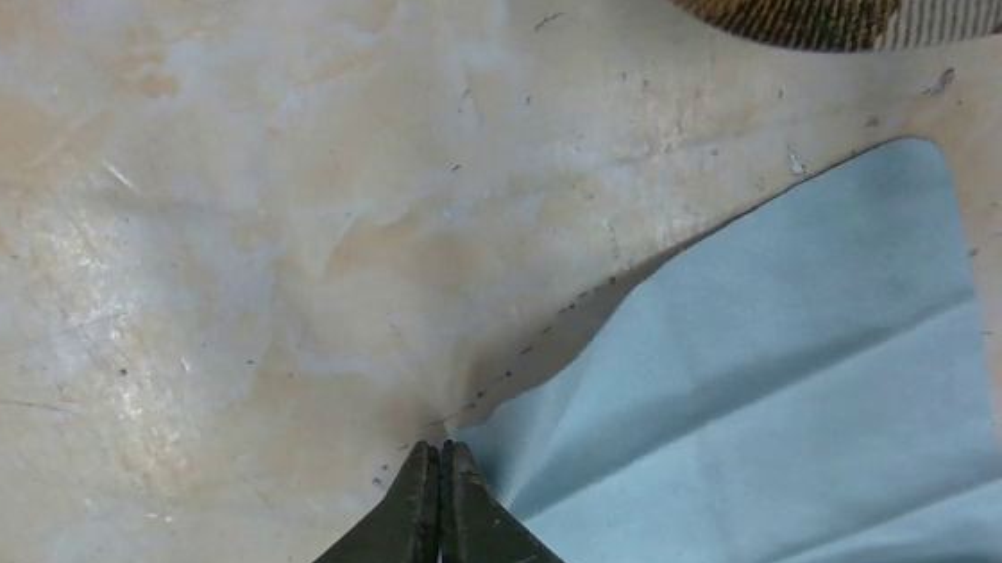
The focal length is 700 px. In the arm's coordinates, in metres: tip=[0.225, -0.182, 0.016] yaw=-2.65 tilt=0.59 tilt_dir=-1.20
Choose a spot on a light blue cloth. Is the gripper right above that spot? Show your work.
Light blue cloth: pixel (773, 424)
Going straight down, the gripper lands at: (441, 451)
Offset right in the picture ≈ 0.076 m
Offset up in the picture ≈ 0.002 m
Picture right, in the arm's axes = (cos(yaw), sin(yaw)) = (cos(-2.65), sin(-2.65)) = (-0.882, -0.472)
Picture up, in the arm's axes = (-sin(yaw), cos(yaw)) = (0.472, -0.882)
Move = offset right × picture right + offset up × picture up = 0.076 × (-0.882, -0.472) + 0.002 × (0.472, -0.882) = (-0.066, -0.038) m
New position = tip + move = (0.225, -0.182) + (-0.066, -0.038) = (0.159, -0.220) m
Distance to move = √((-0.066)² + (-0.038)²) = 0.076 m
Lined up (within 0.02 m)? 0.076 ≥ 0.02, so no
